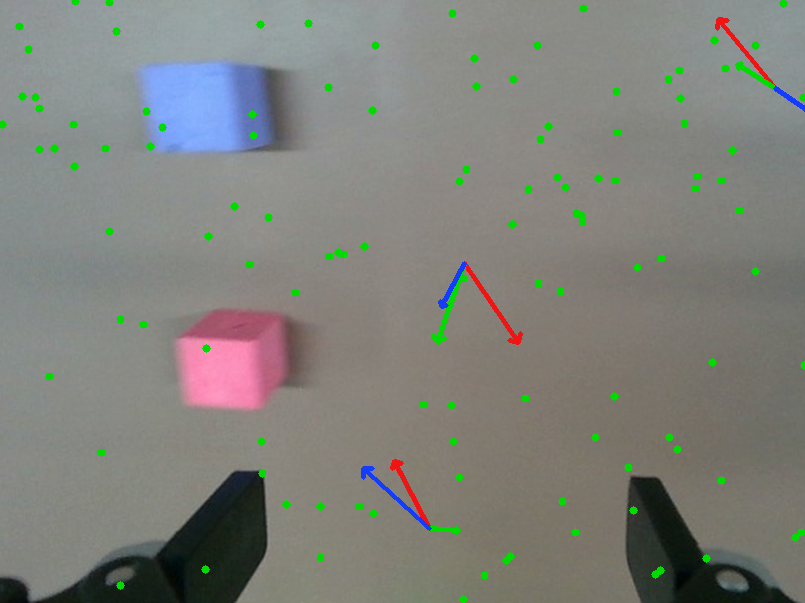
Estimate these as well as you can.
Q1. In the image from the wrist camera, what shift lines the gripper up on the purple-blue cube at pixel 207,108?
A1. left 18.0 cm / up 15.5 cm

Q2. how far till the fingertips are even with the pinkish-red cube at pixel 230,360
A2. ~31.1 cm

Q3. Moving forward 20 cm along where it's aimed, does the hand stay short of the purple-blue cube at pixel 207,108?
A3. yes

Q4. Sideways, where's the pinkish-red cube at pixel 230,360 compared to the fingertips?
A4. left 18.9 cm

